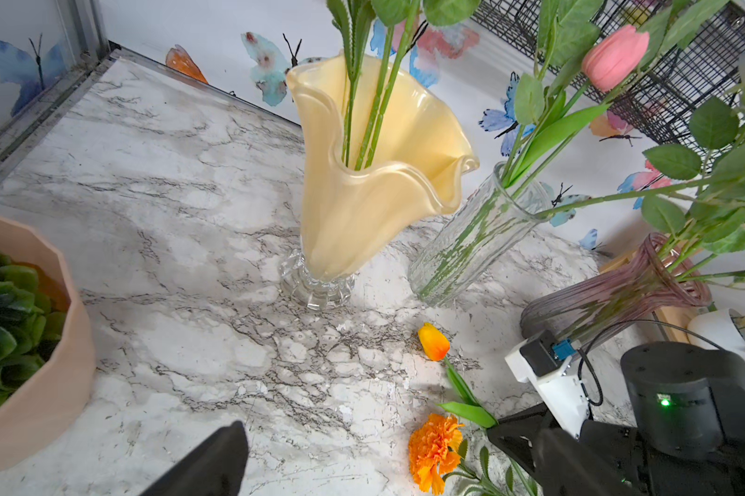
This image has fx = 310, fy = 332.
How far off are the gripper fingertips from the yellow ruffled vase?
~5.9 inches
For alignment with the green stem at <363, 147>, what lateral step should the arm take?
left 0.9 inches
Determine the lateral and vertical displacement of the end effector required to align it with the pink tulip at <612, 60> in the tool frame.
right 7.2 inches, up 4.4 inches
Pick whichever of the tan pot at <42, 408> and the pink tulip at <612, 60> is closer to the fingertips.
the tan pot
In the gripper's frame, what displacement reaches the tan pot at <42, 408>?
left 7.9 inches, down 2.4 inches, forward 2.5 inches
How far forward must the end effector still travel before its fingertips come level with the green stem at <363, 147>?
~8.2 inches
